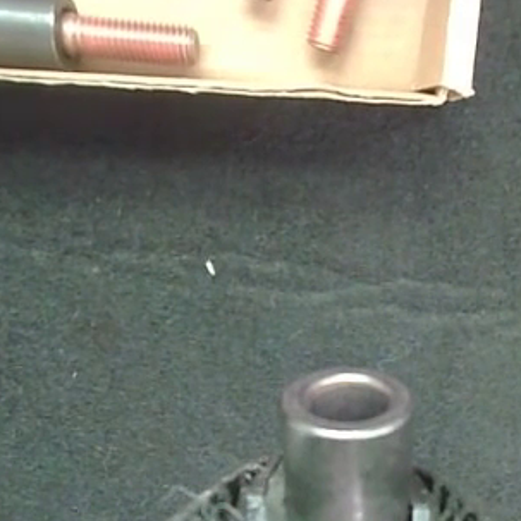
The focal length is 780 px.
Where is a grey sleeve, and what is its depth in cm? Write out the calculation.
Location: (346, 497)
Opposite edges: (286, 501), (410, 498)
Apparent size = √((410 − 286)² + (501 − 498)²) = 124 px
Actual size ≈ 1.9 cm
Depth = focal length × actual size / apparent size = 780 × 1.9 / 124 = 12.0 cm
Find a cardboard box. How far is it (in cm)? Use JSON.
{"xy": [162, 78], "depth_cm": 17.8}
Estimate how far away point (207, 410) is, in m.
0.235
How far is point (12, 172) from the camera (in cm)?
21.4
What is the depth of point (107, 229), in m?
0.219
